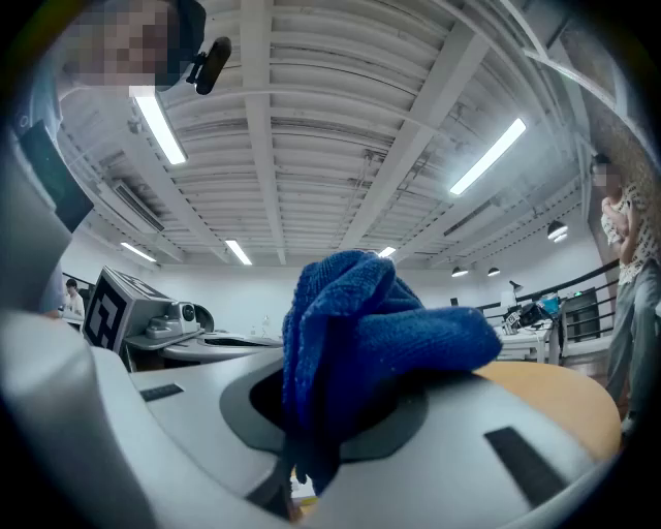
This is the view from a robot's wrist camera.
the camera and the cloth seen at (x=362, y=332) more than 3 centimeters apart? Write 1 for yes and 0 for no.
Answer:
1
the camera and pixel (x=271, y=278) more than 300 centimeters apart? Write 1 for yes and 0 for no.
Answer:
1
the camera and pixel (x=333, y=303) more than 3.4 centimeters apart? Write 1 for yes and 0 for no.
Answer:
1
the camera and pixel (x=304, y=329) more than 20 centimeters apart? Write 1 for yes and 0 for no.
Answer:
0
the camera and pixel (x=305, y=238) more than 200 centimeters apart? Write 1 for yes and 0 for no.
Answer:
1
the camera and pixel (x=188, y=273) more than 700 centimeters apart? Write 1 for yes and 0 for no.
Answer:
0
